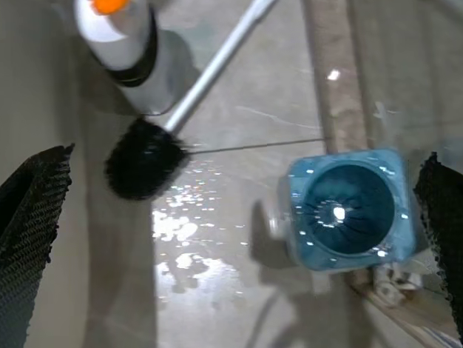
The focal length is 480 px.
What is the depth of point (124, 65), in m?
0.440
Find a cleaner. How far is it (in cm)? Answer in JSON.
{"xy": [115, 18], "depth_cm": 38.1}
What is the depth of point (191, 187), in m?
0.603
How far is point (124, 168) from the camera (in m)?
0.557
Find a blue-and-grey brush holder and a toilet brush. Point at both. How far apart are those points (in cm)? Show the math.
Blue-and-grey brush holder: pixel (345, 188), depth ≈ 43.7 cm
Toilet brush: pixel (148, 156), depth ≈ 56.1 cm
Offset across the image ≈ 19.7 cm
Depth offset = 56.1 - 43.7 = 12.4 cm
Straight-line distance = √(offset across the image² + depth offset²) = √(19.7² + 12.4²) = 23.3 cm
